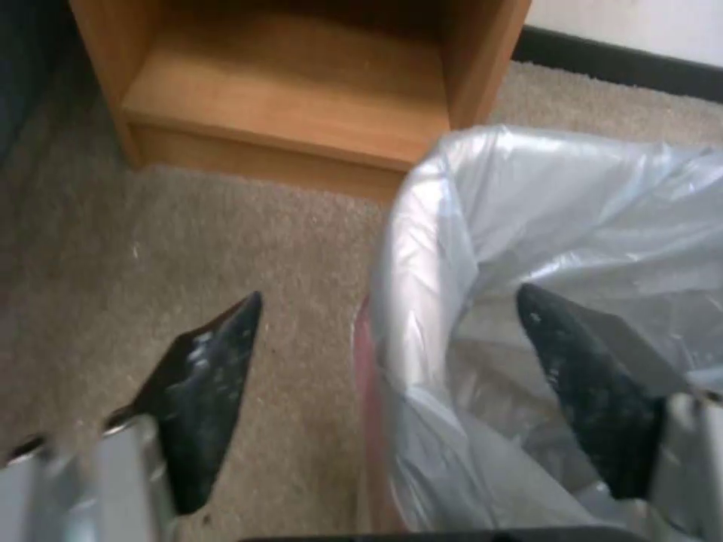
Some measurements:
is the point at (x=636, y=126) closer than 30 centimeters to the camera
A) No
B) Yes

A

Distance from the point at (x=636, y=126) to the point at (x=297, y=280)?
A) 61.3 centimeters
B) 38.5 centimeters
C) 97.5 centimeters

A

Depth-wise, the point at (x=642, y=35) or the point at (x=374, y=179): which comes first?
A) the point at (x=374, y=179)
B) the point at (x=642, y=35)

A

